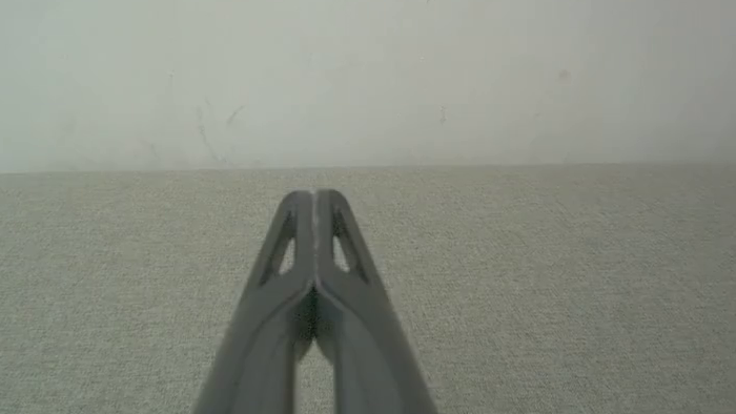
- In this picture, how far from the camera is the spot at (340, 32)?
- 50.0 centimetres
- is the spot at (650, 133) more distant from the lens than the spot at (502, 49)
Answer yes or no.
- yes
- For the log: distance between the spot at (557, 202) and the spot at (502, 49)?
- 20.4 centimetres
